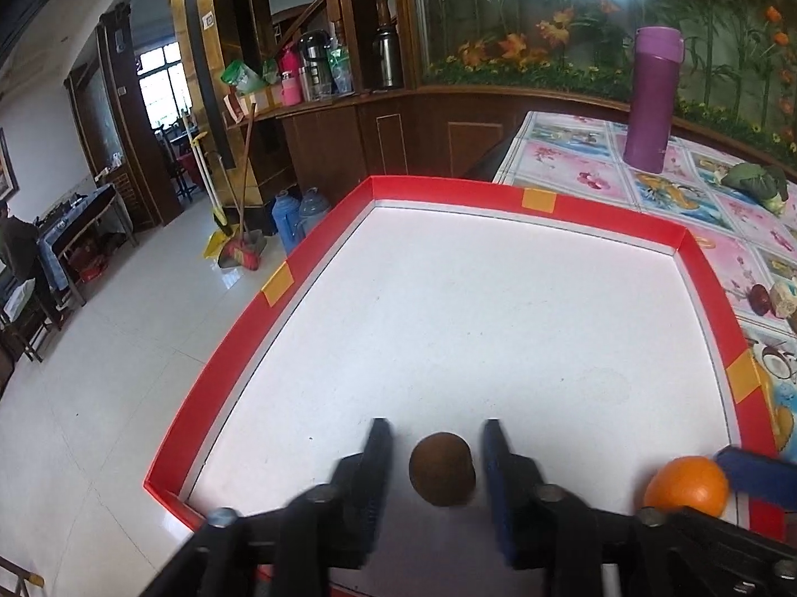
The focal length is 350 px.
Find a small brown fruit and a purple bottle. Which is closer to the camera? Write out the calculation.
Small brown fruit: at (443, 476), depth ≈ 11.0 cm
Purple bottle: at (653, 101), depth ≈ 30.4 cm
Depths: 11.0 < 30.4
Answer: small brown fruit
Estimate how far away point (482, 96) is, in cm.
109.0
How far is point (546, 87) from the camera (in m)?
1.018
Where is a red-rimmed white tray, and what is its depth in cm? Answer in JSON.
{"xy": [524, 196], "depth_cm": 23.7}
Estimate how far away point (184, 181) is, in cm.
268.1
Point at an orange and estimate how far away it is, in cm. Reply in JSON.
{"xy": [686, 486], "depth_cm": 8.8}
